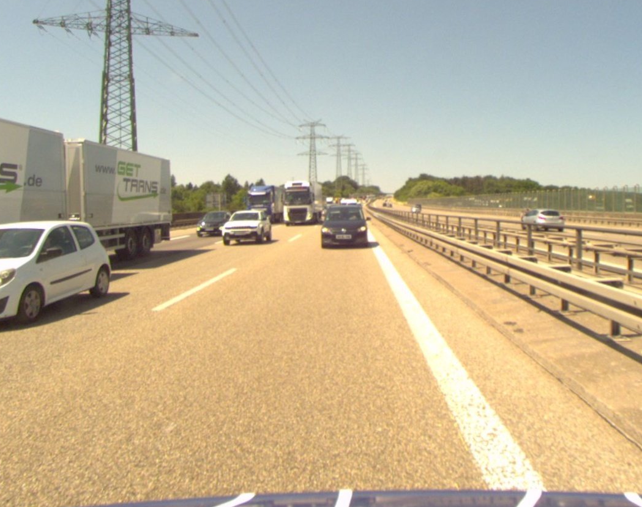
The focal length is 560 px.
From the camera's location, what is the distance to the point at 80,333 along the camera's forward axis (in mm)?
8239

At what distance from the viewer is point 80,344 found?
750 centimetres

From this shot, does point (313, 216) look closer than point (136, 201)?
No

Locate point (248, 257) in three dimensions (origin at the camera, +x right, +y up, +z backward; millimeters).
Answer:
(-2466, -94, -19299)

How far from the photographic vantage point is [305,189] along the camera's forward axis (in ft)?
157

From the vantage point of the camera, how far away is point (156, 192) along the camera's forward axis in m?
20.8

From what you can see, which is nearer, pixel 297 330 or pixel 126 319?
pixel 297 330

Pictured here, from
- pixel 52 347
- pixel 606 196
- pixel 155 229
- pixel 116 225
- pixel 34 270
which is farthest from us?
pixel 606 196

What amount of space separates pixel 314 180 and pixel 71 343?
43.7 meters

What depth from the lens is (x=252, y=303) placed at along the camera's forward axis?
991cm

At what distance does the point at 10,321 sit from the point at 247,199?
157 feet

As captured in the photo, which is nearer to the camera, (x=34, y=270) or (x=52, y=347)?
(x=52, y=347)

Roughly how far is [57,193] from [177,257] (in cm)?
671

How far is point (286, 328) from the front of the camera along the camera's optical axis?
25.7ft

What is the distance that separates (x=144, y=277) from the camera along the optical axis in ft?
47.9

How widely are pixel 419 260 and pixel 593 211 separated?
152ft

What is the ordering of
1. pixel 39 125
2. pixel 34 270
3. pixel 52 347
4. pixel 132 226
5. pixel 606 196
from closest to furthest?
pixel 52 347 → pixel 34 270 → pixel 39 125 → pixel 132 226 → pixel 606 196

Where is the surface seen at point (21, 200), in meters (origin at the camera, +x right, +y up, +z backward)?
(-6.53, 1.20, -12.45)

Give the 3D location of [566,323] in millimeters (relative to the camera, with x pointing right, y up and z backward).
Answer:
(3055, -860, -6864)

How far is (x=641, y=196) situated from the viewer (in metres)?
46.0

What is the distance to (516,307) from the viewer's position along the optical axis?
820 centimetres

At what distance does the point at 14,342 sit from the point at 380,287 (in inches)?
252

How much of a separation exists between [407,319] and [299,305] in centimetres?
218
